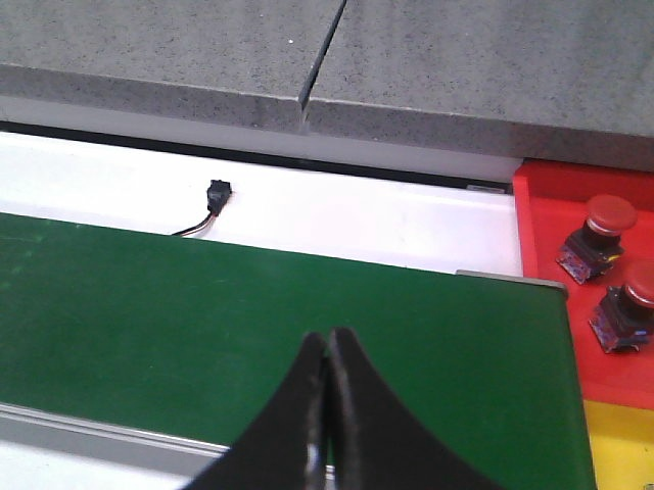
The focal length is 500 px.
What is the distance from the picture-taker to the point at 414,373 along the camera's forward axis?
1.046ft

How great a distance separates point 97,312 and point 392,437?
323 mm

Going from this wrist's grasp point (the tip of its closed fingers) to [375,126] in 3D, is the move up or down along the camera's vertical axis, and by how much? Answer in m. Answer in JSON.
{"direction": "up", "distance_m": 0.136}

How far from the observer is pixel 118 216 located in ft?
1.678

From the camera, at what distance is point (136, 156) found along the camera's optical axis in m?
0.576

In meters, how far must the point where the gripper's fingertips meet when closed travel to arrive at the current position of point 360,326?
0.228

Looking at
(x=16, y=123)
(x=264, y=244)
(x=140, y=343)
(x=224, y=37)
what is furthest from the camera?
(x=16, y=123)

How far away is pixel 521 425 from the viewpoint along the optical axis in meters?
0.297

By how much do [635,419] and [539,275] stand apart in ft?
0.466

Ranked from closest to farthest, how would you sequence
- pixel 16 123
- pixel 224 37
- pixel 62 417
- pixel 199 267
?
pixel 62 417, pixel 199 267, pixel 224 37, pixel 16 123

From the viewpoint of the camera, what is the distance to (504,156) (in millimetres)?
490

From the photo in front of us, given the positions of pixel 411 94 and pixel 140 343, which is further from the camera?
pixel 411 94

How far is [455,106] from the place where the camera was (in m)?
0.475

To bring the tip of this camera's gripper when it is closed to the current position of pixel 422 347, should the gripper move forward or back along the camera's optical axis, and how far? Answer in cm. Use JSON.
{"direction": "forward", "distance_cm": 21.4}

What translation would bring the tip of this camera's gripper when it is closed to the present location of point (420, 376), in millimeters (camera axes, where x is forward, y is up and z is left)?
(201, -58, -58)

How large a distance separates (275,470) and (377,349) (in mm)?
273

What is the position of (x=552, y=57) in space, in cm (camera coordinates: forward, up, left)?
(53.8, 18.6, -24.2)

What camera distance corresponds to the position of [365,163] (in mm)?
548

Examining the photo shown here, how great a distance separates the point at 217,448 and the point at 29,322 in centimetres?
16.1

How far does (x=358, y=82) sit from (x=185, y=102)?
0.176 metres

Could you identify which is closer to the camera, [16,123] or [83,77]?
[83,77]

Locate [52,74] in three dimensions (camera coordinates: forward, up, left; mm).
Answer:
(522, 164, 279)

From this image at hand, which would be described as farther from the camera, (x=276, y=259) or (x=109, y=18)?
(x=109, y=18)

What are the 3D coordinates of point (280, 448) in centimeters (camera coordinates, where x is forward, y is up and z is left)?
(6.9, -2.9, 0.6)

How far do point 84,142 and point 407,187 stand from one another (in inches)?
14.88

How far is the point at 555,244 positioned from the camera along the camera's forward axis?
481 mm

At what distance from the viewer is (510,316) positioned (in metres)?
0.346
